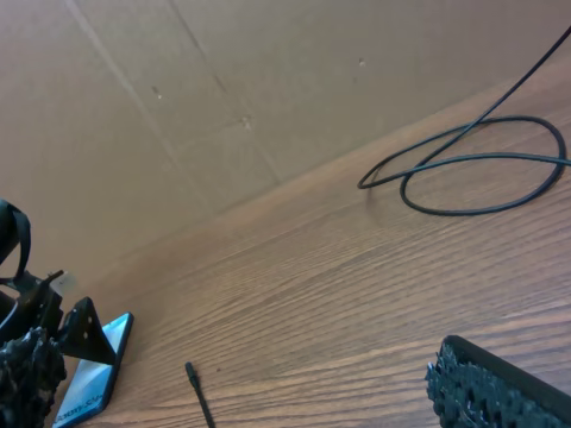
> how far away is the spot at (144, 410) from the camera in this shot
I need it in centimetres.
Approximately 37.4 centimetres.
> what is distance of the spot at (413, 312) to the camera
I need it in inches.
Approximately 12.3 inches.
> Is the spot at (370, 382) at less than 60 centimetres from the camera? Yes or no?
Yes.
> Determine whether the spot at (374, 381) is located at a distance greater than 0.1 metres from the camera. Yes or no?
Yes.
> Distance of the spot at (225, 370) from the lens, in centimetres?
Approximately 36.4 centimetres.
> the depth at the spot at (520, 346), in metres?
Approximately 0.253 metres.
